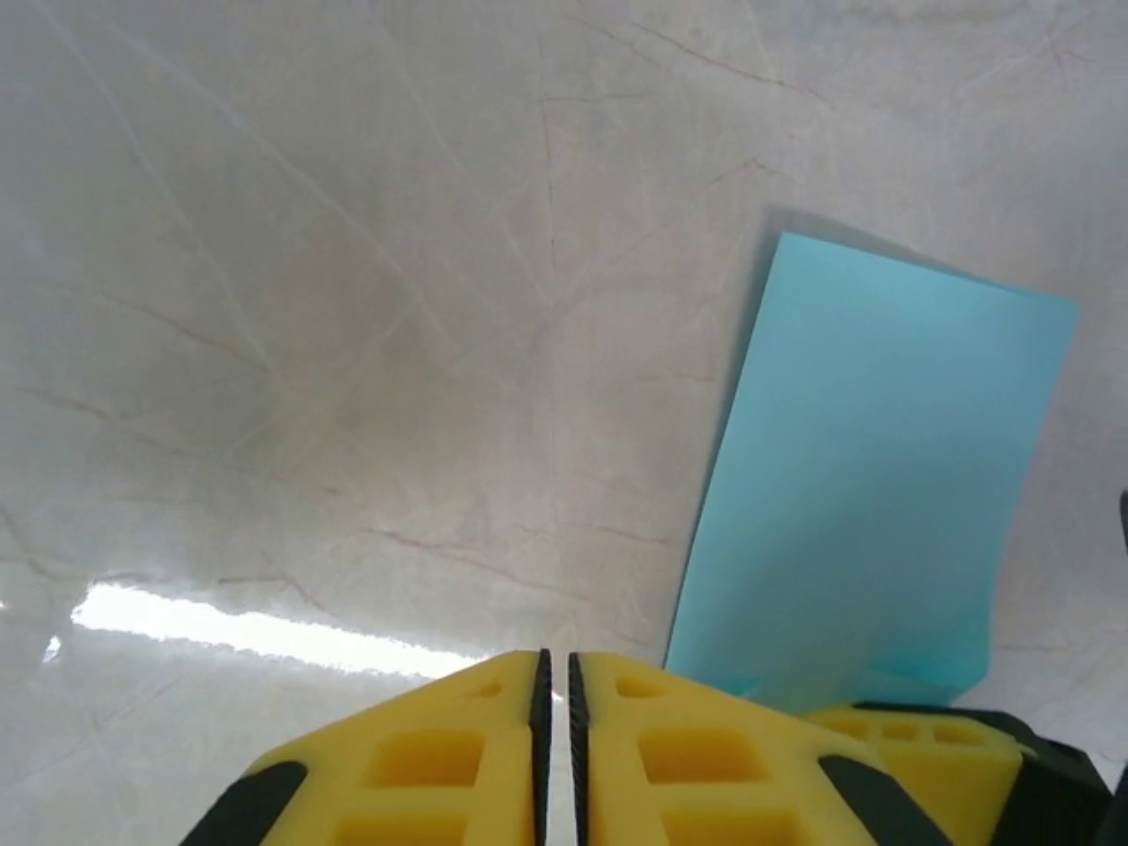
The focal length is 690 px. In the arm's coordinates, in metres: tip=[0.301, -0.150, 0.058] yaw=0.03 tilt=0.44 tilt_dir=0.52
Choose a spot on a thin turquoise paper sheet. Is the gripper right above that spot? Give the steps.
Thin turquoise paper sheet: pixel (894, 388)
Spot straight below the gripper: (472, 562)
Gap right in the image: about 0.099 m
Gap up in the image: about 0.026 m
Image right, in the arm's axes = (cos(yaw), sin(yaw)) = (cos(0.03), sin(0.03)) = (1.000, 0.030)
Image up, in the arm's axes = (-sin(yaw), cos(yaw)) = (-0.030, 1.000)
Move = gap right * image right + gap up * image up = 0.099 * (1.000, 0.030) + 0.026 * (-0.030, 1.000) = (0.098, 0.029) m
New position = tip + move = (0.301, -0.150) + (0.098, 0.029) = (0.399, -0.121) m
Length of the move = sqrt(0.098^2 + 0.029^2) = 0.102 m
Lined up (within 0.02 m)? 0.102 >= 0.02, so no
